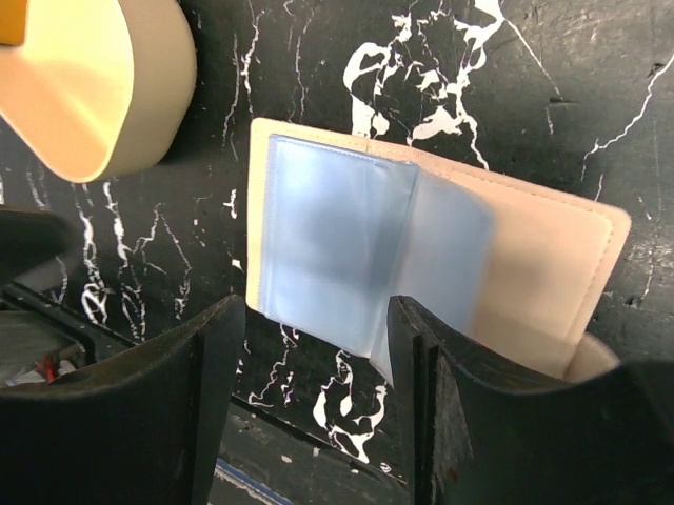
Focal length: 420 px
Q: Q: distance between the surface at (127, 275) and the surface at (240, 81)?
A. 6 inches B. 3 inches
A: A. 6 inches
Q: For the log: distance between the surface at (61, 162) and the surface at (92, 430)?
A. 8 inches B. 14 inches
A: A. 8 inches
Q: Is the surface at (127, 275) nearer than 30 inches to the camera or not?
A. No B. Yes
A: B. Yes
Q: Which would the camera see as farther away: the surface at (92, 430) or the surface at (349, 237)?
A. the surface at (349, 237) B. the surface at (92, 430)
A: A. the surface at (349, 237)
